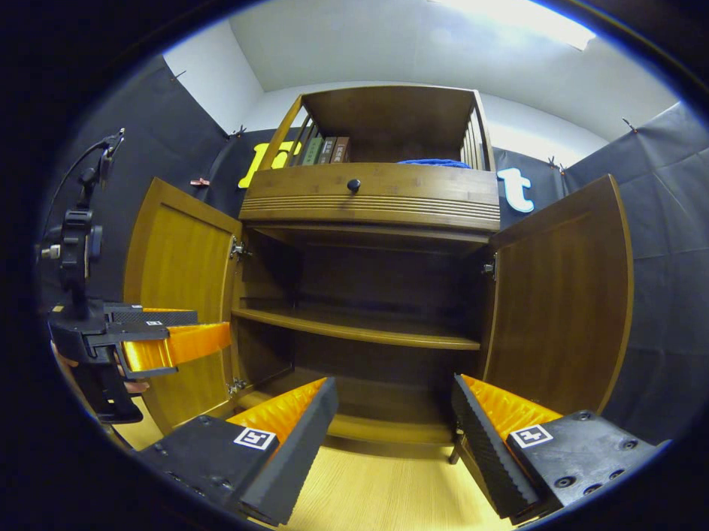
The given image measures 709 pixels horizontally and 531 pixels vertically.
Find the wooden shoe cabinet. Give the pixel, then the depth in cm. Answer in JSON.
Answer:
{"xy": [372, 197], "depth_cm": 45.2}

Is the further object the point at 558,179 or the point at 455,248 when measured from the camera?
the point at 558,179

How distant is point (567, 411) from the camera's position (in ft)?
0.386

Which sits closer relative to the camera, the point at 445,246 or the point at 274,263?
the point at 445,246

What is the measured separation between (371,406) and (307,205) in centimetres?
61.7

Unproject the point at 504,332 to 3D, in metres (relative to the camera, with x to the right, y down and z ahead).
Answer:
(0.225, 0.117, 0.302)

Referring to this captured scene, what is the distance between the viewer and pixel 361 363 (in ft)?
2.580

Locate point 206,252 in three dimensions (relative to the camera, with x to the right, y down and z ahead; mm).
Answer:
(-295, -30, 412)

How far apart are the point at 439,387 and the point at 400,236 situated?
0.641 metres

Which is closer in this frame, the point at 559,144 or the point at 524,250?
the point at 524,250

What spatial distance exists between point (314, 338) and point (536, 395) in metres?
0.762

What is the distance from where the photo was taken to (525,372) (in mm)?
218

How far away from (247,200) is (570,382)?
2.212ft

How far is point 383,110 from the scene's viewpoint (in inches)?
26.89

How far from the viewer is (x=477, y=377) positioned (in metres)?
0.355

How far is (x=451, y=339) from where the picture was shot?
16.05 inches

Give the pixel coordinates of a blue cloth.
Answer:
(432, 161)

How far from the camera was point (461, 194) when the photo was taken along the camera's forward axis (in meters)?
0.410

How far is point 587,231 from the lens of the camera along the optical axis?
147mm
